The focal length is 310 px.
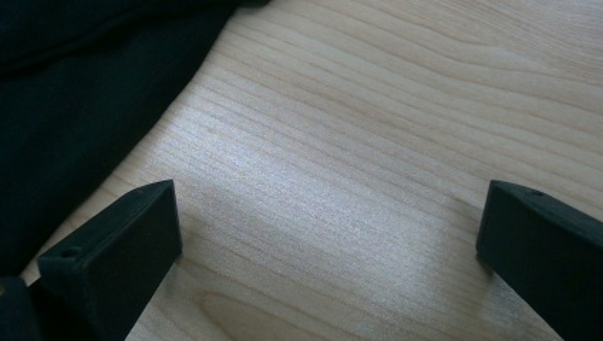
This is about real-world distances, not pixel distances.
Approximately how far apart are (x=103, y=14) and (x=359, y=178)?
4.12 inches

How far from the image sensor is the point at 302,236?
9.7 centimetres

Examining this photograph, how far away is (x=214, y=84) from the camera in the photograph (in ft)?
0.382

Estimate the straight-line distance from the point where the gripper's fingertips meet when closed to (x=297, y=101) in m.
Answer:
0.033

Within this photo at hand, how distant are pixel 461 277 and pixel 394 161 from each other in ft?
0.135

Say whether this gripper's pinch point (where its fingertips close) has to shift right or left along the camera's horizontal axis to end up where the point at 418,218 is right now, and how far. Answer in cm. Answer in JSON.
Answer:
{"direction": "right", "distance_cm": 2.9}

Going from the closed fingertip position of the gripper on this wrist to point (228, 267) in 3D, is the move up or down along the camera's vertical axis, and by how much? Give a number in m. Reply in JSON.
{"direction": "down", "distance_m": 0.023}

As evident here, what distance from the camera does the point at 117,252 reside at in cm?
5.8

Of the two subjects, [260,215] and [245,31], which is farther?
[245,31]

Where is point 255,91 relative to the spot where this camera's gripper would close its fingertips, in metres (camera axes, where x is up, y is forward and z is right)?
(0.036, 0.003, -0.026)

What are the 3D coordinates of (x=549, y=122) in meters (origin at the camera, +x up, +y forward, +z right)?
(0.017, 0.110, 0.089)

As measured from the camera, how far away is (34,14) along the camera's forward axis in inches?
4.13

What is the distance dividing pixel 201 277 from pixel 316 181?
0.047 metres

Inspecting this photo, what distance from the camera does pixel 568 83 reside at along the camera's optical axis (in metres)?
0.115

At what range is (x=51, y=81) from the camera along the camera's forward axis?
0.109 meters

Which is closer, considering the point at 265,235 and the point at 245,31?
the point at 265,235

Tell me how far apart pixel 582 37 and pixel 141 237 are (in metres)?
0.170

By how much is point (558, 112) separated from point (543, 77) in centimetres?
1.5

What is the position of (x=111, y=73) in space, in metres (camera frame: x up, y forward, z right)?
(0.034, 0.109, -0.067)

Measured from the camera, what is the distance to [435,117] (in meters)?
0.111

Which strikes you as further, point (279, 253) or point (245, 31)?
point (245, 31)

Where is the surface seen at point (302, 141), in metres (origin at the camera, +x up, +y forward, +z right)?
(0.010, 0.108, 0.000)

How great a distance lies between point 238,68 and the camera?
119 mm

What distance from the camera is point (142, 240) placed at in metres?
0.066

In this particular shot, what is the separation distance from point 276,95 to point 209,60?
0.031 metres
